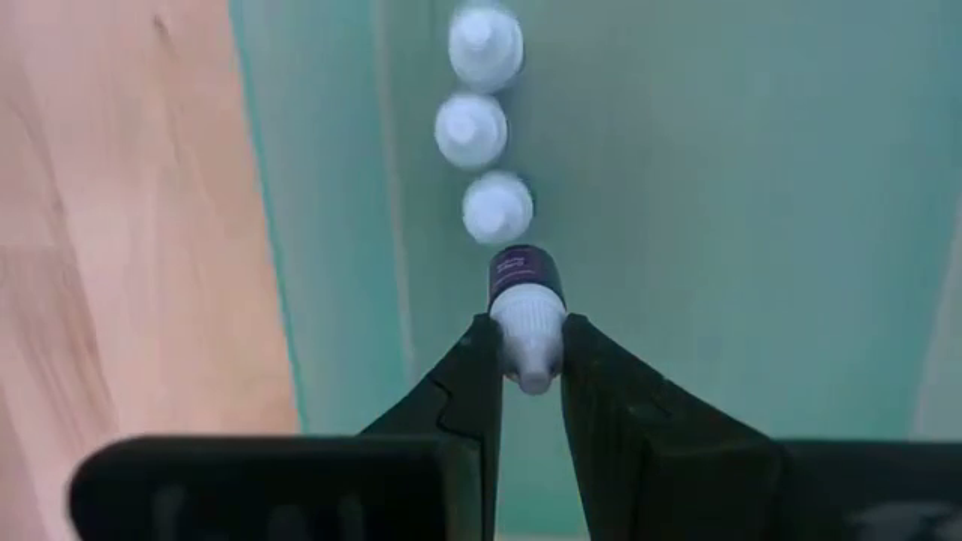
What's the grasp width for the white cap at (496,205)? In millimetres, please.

16

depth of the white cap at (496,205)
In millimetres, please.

112

